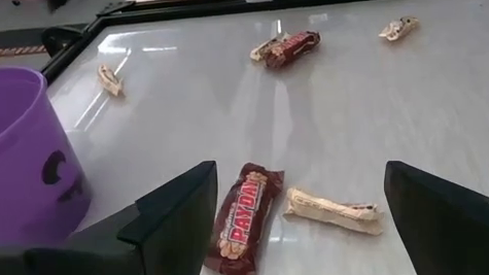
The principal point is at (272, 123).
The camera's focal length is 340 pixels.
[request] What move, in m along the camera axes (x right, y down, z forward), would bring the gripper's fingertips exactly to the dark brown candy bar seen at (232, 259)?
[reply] (-0.038, 0.074, 0.121)
